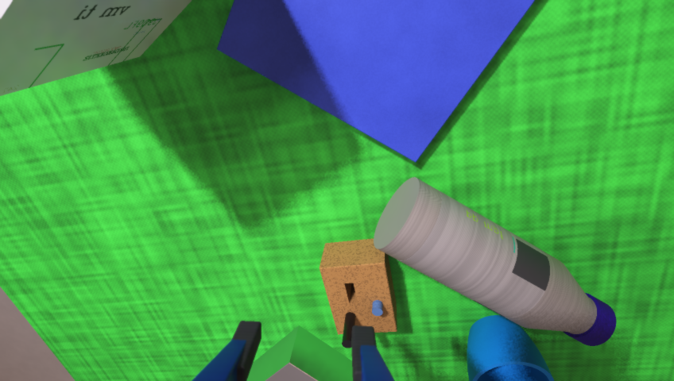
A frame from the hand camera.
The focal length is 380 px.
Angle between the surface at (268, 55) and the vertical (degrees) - 90 degrees
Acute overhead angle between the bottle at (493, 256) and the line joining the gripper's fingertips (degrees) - 27 degrees
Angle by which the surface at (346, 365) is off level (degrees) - 90 degrees
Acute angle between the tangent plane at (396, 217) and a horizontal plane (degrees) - 90 degrees
